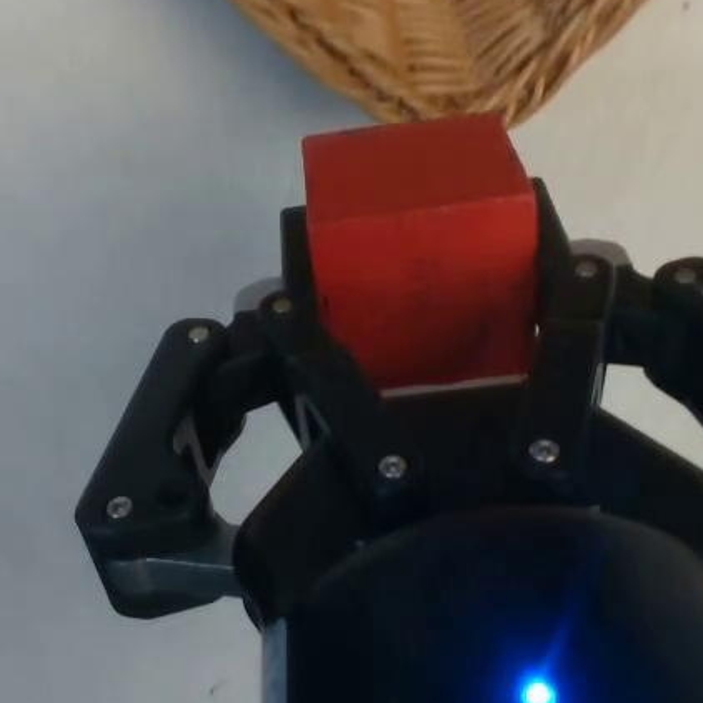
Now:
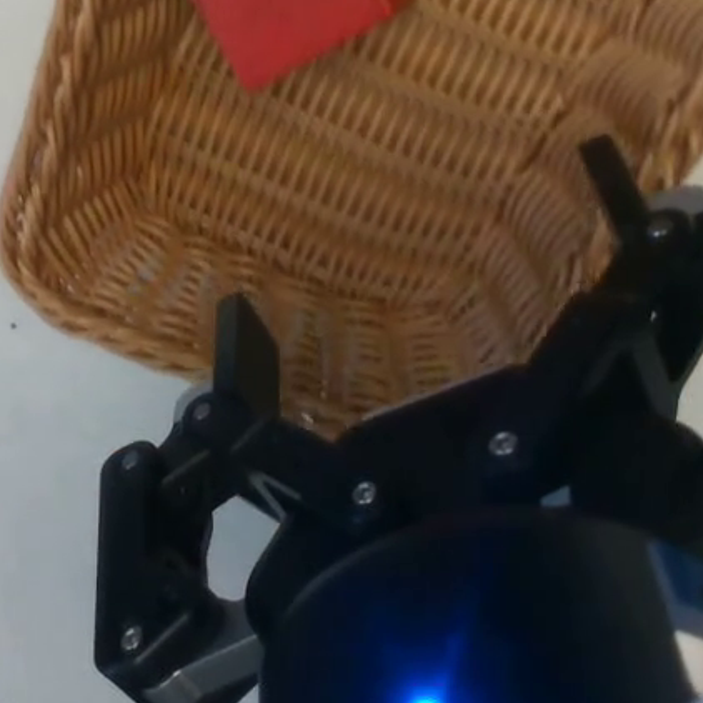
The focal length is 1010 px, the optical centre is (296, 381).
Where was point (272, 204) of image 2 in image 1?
out of view
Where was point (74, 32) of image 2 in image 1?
out of view
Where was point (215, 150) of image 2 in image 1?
out of view
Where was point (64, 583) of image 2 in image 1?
out of view
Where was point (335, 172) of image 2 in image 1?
out of view
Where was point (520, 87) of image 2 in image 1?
out of view
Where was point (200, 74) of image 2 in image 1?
out of view
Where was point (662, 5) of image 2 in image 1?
out of view
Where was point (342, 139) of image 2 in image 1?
out of view
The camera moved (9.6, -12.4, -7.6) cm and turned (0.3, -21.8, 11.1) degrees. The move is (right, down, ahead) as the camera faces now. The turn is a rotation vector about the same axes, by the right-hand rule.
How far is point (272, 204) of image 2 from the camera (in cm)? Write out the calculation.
In image 1: out of view, so can't triangulate
Depth ≈ 37.3 cm
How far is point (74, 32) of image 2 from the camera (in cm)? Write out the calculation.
In image 1: out of view, so can't triangulate
Depth ≈ 30.1 cm
